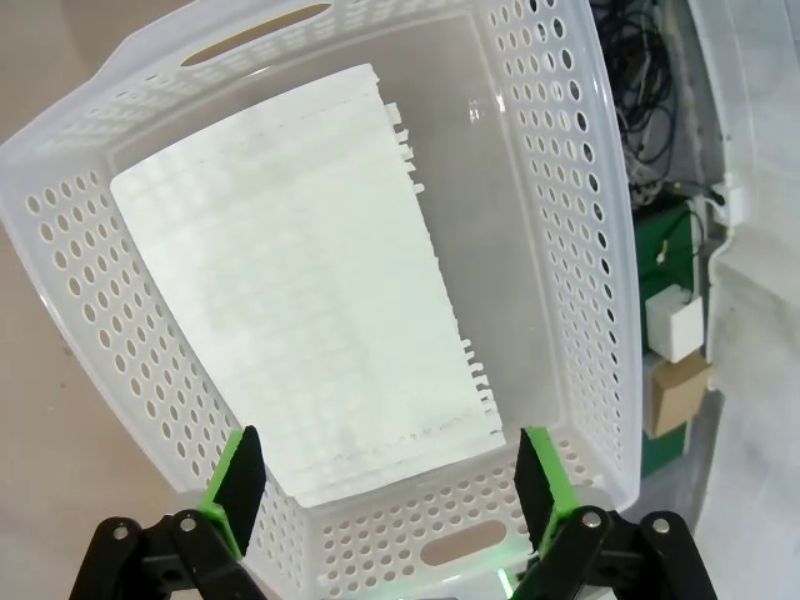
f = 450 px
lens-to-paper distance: 22.4 centimetres
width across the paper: 13.4 centimetres
